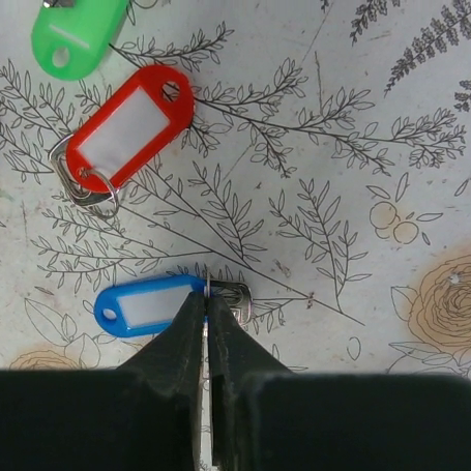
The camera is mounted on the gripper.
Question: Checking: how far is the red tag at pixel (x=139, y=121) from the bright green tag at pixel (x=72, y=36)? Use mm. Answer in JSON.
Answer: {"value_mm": 29}

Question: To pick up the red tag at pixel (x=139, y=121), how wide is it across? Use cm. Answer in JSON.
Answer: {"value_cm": 2.2}

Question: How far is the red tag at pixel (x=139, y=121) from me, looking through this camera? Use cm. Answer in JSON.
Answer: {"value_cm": 12.7}

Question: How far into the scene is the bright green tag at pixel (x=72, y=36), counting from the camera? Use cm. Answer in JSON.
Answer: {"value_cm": 11.3}

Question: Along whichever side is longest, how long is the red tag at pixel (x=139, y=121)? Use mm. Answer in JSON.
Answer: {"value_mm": 48}

